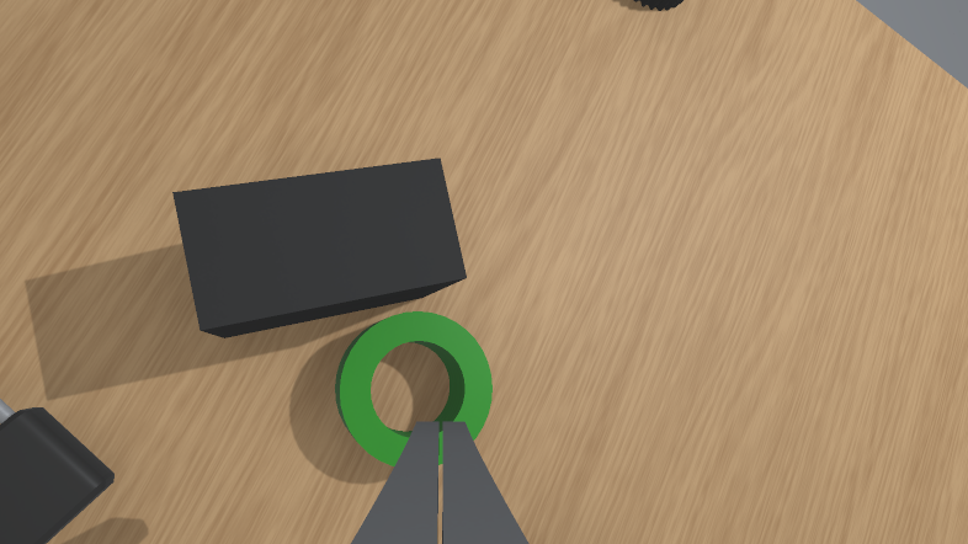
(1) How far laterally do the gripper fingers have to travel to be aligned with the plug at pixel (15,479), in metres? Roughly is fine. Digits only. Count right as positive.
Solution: -0.12
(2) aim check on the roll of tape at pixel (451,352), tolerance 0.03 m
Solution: Yep.
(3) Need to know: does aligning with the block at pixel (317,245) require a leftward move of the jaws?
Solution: Yep.
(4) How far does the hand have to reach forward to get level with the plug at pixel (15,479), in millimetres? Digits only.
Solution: 31
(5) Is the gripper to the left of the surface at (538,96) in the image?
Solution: Yep.
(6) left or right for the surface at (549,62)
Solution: right
